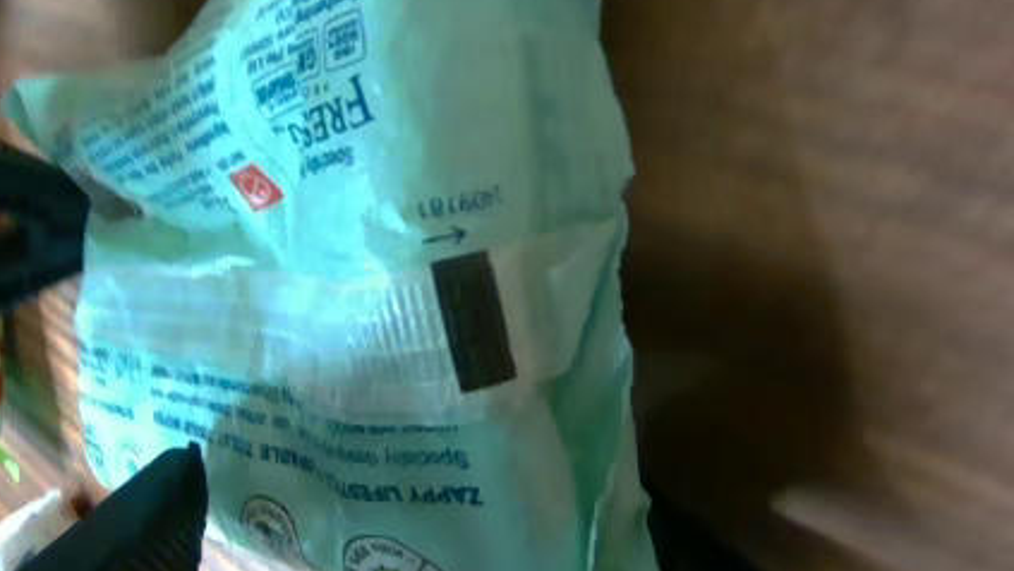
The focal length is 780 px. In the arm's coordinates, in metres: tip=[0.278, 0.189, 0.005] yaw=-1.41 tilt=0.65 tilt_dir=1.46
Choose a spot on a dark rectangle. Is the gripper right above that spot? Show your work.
Dark rectangle: at (463, 274)
Going straight down, the gripper lands at: (393, 487)
Offset right in the picture: about 0.012 m
Offset up in the picture: about 0.032 m
Picture right, in the arm's axes = (cos(yaw), sin(yaw)) = (cos(-1.41), sin(-1.41)) = (0.160, -0.987)
Picture up, in the arm's axes = (-sin(yaw), cos(yaw)) = (0.987, 0.160)
Move = offset right * picture right + offset up * picture up = 0.012 * (0.160, -0.987) + 0.032 * (0.987, 0.160) = (0.034, -0.007) m
Target = tip + move = (0.278, 0.189) + (0.034, -0.007) = (0.312, 0.182) m
Length of the move = sqrt(0.034^2 + (-0.007)^2) = 0.035 m
Lined up (within 0.02 m)? 0.035 >= 0.02, so no
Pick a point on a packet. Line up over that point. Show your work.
Packet: at (351, 169)
Going straight down, the gripper lands at: (393, 487)
Offset right in the picture: about -0.002 m
Offset up in the picture: about 0.041 m
Picture right, in the arm's axes = (cos(yaw), sin(yaw)) = (cos(-1.41), sin(-1.41)) = (0.160, -0.987)
Picture up, in the arm's axes = (-sin(yaw), cos(yaw)) = (0.987, 0.160)
Move = offset right * picture right + offset up * picture up = -0.002 * (0.160, -0.987) + 0.041 * (0.987, 0.160) = (0.040, 0.009) m
Target = tip + move = (0.278, 0.189) + (0.040, 0.009) = (0.318, 0.198) m
Length of the move = sqrt(0.040^2 + 0.009^2) = 0.041 m
Lined up already (within 0.02 m)? 0.041 >= 0.02, so no
